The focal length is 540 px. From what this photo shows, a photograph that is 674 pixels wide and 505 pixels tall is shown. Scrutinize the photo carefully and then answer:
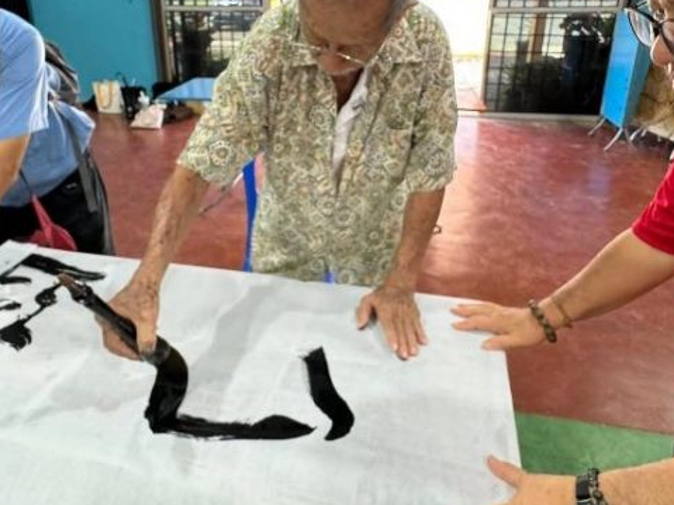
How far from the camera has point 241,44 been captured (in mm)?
1104

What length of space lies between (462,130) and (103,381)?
4545 mm

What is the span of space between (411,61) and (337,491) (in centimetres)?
79

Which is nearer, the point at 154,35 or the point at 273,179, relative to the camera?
the point at 273,179

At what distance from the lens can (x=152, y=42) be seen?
5314 mm

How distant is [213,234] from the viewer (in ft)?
10.2

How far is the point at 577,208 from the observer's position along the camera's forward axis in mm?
3519

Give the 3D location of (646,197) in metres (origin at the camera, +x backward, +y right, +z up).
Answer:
(-3.63, 2.00, 0.39)

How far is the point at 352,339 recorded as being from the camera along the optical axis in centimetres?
105

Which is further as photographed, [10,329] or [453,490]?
[10,329]

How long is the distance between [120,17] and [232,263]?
3.85 metres

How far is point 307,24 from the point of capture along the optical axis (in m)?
0.93

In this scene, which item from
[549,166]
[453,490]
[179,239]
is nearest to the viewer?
[453,490]

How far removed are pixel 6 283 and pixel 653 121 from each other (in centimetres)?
474

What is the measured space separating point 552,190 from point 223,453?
3441mm

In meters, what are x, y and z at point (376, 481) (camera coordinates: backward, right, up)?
(-0.80, 0.05, -0.30)

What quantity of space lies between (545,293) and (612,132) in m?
2.98

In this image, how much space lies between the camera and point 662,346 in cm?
232

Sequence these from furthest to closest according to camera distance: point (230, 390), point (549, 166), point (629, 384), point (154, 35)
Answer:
point (154, 35) → point (549, 166) → point (629, 384) → point (230, 390)

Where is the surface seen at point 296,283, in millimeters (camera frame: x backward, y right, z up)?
(-1202, -93, -59)

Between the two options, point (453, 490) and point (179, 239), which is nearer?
point (453, 490)

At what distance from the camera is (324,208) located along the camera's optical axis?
1247 mm

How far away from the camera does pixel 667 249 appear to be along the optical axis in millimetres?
964
